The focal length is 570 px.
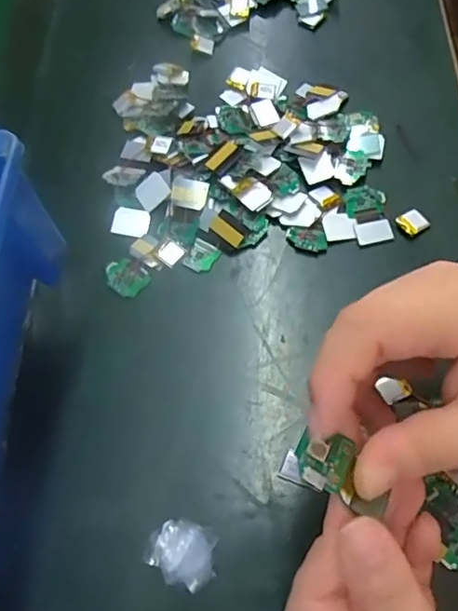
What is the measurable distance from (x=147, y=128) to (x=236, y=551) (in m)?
0.262

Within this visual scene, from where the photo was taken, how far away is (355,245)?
13.22 inches

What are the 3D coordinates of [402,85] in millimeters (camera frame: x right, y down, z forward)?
(120, -152, 386)

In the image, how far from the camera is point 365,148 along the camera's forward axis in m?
0.357

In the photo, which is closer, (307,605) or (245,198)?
(307,605)

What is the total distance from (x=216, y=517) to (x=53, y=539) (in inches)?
3.06

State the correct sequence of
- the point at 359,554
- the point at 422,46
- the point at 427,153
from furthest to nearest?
1. the point at 422,46
2. the point at 427,153
3. the point at 359,554

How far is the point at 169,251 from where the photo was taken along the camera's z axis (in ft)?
1.108

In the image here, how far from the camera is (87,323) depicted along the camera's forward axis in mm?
322

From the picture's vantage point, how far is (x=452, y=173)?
355 mm

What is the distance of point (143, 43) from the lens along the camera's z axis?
16.49 inches

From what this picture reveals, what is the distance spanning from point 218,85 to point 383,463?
0.292m

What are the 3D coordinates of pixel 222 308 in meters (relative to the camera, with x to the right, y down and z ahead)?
(-0.003, 0.002, 0.325)

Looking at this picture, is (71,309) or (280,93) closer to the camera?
(71,309)

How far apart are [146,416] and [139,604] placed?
8.5cm

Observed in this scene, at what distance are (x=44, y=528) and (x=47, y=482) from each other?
2.1 cm

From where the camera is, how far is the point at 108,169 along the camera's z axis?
14.56 inches

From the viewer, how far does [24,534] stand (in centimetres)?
27.6

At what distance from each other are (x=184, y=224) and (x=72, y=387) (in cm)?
11.5

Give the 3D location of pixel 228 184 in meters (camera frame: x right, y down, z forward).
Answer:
(0.000, -0.073, 0.341)

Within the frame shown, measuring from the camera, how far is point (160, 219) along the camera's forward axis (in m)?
0.349

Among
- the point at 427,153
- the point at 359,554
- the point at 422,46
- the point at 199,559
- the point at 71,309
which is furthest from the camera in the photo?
the point at 422,46
